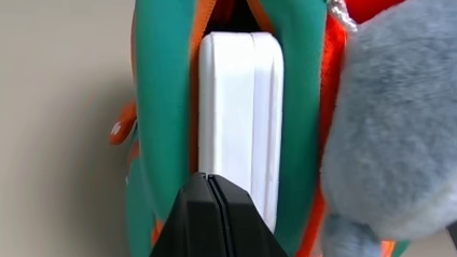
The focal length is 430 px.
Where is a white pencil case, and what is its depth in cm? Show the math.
Location: (239, 110)
Endpoints: (198, 130), (280, 132)
Apparent size = sqrt((280 - 198)**2 + (132 - 130)**2) = 82 px
Actual size ~ 3.1 cm
Depth = focal length * actual size / apparent size = 430 * 3.1 / 82 = 16.3 cm
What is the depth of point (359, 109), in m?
0.15
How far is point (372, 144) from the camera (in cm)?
14.2
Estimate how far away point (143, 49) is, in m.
0.16
